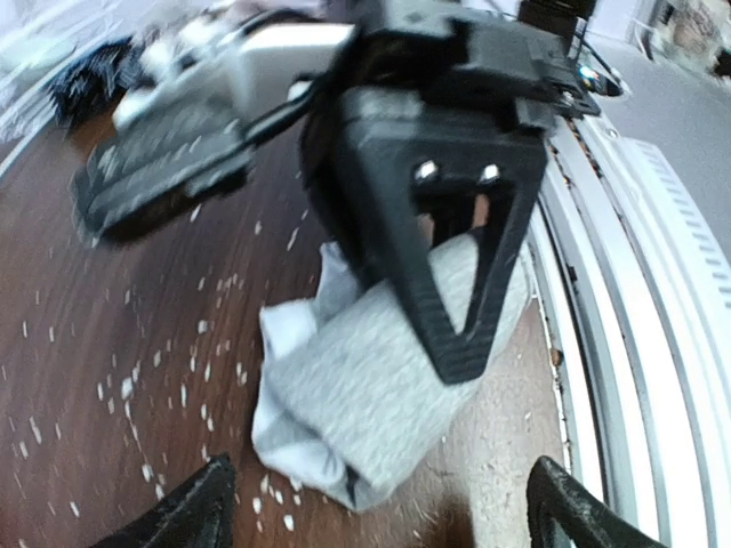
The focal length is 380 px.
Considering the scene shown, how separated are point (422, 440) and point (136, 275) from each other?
164mm

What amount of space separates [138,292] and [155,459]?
8.6 centimetres

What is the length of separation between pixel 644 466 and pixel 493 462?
7.1 cm

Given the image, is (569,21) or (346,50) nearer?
(346,50)

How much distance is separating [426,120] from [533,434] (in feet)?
0.39

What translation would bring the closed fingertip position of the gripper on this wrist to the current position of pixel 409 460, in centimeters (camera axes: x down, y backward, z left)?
(-0.2, -0.9, -0.9)

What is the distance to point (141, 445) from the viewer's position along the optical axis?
0.13m

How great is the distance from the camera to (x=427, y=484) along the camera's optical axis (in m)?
0.12

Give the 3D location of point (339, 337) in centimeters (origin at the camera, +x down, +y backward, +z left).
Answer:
(1.5, -10.9, 1.0)

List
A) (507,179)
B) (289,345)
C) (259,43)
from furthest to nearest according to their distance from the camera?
(289,345)
(507,179)
(259,43)

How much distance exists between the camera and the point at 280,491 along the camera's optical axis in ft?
0.40

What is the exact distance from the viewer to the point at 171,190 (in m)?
0.09

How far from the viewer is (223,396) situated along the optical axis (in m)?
0.14

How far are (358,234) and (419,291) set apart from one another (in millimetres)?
40

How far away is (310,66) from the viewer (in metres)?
0.10

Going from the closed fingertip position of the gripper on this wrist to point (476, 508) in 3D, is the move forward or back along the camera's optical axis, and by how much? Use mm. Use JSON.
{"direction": "forward", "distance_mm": 26}

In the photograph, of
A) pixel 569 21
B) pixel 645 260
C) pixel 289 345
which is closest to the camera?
pixel 289 345

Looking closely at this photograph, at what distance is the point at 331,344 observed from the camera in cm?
10.8

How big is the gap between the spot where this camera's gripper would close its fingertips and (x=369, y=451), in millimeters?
9

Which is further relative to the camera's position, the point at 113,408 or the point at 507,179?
the point at 113,408

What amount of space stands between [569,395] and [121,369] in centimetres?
19.9

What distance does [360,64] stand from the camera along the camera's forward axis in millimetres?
90

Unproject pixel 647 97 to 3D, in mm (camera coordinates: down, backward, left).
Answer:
(-209, -321, -303)

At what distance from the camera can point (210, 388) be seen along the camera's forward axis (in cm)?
14.4

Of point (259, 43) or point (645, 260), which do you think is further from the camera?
point (645, 260)

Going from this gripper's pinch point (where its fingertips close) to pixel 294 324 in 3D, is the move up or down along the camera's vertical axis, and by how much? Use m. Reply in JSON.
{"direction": "up", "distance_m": 0.037}

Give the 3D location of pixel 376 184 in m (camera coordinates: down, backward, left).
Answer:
(-0.025, -0.093, 0.000)
